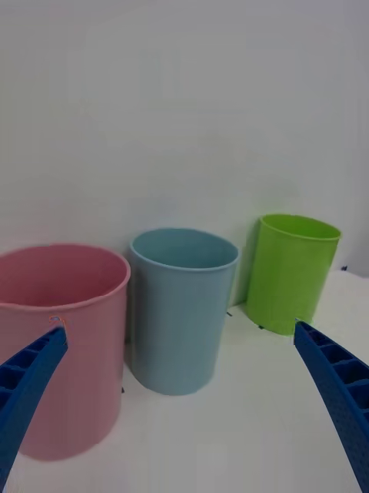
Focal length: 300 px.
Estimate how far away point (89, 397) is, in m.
0.348
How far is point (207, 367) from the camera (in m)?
0.482
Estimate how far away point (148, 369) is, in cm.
46.5
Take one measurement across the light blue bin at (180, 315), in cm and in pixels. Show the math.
Physical size ≈ 26.8 cm
Edges: (155, 391), (189, 229)
Apparent size = sqrt((189 - 155)^2 + (391 - 229)^2) = 166 px
